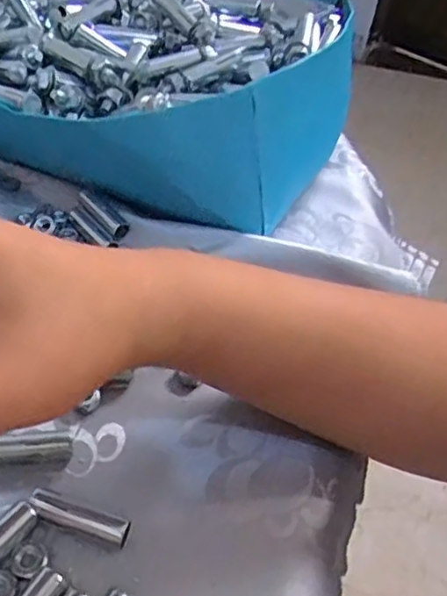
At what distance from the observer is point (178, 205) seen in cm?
35.0

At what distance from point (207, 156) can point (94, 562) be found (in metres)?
0.200

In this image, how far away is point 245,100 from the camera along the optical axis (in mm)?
310

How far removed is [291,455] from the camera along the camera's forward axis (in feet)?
0.898

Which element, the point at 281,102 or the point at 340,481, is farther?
the point at 281,102

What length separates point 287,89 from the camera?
333 mm

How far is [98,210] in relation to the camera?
35.5cm

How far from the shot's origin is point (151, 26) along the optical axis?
0.368 metres

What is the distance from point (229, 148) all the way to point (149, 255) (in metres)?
0.124

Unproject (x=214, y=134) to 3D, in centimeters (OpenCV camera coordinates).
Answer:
(-0.5, -8.4, 31.4)

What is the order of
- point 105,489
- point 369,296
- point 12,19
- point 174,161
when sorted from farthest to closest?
point 12,19, point 174,161, point 369,296, point 105,489

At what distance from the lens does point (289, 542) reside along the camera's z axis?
0.797 ft

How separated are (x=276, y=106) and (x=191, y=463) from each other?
189 mm

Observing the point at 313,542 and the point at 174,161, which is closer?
the point at 313,542

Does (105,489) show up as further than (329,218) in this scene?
No

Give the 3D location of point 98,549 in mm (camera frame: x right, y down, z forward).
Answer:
(-47, 95, 230)

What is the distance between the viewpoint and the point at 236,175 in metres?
0.334

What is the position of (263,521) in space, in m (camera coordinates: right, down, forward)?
(0.015, 0.088, 0.248)

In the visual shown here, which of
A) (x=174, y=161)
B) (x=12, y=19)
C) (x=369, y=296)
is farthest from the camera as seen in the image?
(x=12, y=19)

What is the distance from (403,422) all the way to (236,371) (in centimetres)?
7.7

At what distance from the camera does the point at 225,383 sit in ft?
0.796

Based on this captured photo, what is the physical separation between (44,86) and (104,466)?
0.654 ft

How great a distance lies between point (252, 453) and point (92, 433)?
0.230ft
